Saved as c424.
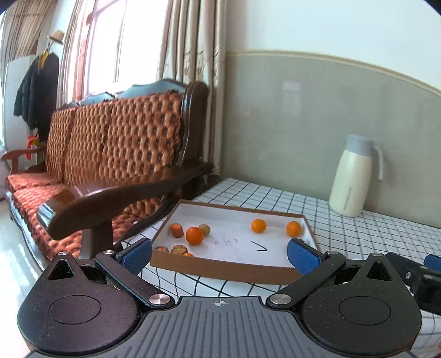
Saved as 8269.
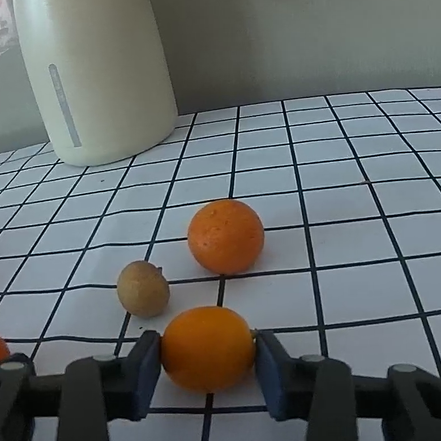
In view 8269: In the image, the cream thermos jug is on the left.
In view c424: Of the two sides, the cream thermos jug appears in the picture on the right.
